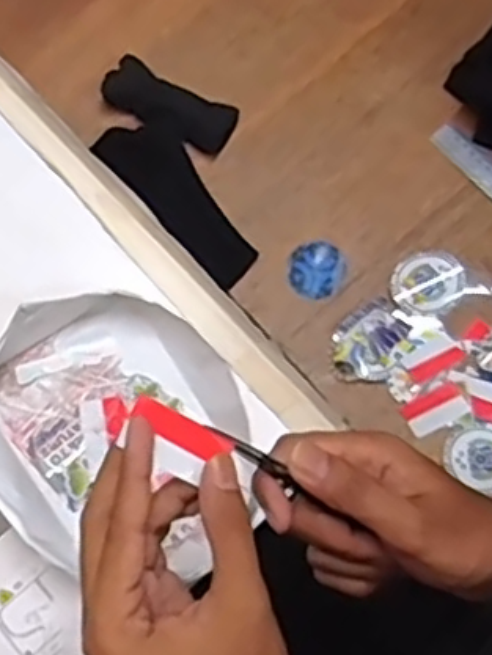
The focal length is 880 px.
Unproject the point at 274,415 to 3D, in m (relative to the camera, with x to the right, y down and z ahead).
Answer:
(0.019, 0.059, 0.592)

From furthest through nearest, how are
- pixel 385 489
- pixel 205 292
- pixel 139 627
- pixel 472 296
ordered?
1. pixel 472 296
2. pixel 205 292
3. pixel 385 489
4. pixel 139 627

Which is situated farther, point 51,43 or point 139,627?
point 51,43

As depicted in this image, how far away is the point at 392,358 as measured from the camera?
76.8 cm

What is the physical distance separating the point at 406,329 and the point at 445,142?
7.41 inches

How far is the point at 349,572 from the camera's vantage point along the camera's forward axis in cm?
43.5

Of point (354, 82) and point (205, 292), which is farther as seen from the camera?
point (354, 82)

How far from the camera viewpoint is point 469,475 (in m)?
0.743

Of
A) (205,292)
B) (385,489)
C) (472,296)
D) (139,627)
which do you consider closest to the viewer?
(139,627)

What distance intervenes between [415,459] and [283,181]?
0.452m

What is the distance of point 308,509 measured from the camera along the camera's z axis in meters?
0.420

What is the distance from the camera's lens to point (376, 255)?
2.638 ft

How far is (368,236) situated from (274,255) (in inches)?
3.47

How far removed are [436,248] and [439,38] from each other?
21.7 centimetres

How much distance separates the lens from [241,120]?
2.712 feet

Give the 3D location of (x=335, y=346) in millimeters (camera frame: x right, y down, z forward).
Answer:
(78, 17, 775)

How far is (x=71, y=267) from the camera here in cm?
61.7

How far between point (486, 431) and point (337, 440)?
1.230ft

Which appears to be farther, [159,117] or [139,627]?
[159,117]

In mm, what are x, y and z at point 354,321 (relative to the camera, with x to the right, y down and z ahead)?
(95, -6, 778)

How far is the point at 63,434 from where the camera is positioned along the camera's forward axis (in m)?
0.572

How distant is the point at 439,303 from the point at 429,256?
4.5 centimetres

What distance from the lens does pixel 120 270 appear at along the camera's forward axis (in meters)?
0.618
